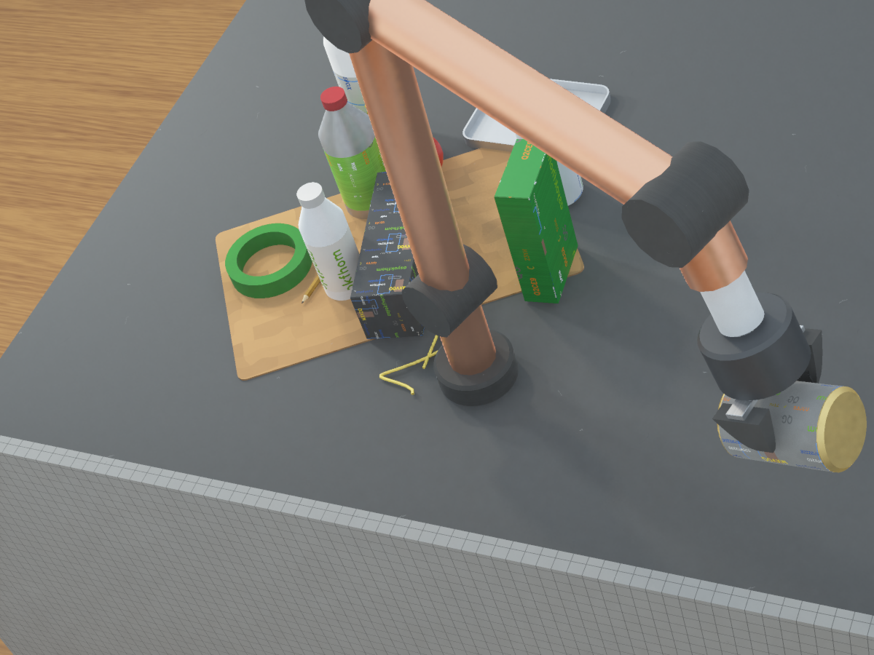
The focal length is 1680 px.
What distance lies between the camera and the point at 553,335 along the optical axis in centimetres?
190.7

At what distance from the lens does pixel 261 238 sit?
210.6 centimetres

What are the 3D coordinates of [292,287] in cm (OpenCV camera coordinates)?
(-17.7, -5.0, 205.6)

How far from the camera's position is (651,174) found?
4.356 ft

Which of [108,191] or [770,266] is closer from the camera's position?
[770,266]

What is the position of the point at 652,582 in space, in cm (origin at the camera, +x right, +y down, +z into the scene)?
(18.7, 22.2, 145.6)

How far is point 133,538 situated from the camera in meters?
1.79

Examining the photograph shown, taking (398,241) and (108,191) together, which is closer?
(398,241)

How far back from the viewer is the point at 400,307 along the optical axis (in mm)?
1917

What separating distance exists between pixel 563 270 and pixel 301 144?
478 millimetres

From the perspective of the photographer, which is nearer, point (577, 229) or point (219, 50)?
point (577, 229)

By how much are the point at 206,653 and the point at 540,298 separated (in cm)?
56.9

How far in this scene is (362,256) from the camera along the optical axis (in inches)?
77.01

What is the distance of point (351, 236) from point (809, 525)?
0.64 m

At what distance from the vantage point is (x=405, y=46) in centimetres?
144.1

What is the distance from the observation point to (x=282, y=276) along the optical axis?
2.04 m

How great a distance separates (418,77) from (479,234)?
33.6cm

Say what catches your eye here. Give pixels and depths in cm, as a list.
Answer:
- bottle [328, 241]: 194.9 cm
